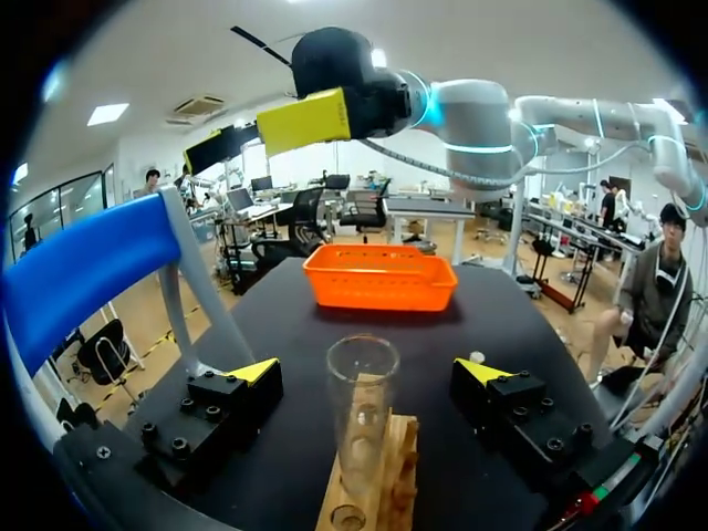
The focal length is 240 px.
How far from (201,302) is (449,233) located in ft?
13.735

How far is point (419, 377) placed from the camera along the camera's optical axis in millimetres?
299

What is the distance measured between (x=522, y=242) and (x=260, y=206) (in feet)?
14.254

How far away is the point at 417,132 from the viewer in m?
4.341

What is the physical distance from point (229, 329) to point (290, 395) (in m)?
0.125

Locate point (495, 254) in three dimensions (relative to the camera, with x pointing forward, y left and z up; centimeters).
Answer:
(300.5, -186.5, 31.0)

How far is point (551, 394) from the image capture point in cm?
22.6

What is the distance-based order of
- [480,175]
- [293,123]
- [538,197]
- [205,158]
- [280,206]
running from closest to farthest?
[293,123] → [205,158] → [480,175] → [280,206] → [538,197]

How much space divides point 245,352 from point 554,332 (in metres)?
0.530

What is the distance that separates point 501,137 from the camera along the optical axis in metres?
0.229

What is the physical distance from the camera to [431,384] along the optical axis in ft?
0.937

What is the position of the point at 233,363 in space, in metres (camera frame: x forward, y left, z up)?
(0.313, 0.208, -0.138)

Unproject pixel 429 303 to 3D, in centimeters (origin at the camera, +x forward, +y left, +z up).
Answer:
(43.5, -12.3, -5.2)

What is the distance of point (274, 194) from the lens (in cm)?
489.8

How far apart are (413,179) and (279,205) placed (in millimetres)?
3479

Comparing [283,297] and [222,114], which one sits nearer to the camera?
[283,297]

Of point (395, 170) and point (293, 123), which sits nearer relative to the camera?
point (293, 123)

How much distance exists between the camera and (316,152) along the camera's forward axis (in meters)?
4.772

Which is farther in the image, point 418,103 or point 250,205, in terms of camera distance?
point 250,205

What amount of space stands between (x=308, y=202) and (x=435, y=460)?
5.229 ft

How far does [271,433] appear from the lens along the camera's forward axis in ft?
0.704

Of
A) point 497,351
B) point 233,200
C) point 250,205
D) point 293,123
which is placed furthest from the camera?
point 250,205

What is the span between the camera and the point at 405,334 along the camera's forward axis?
1.273ft
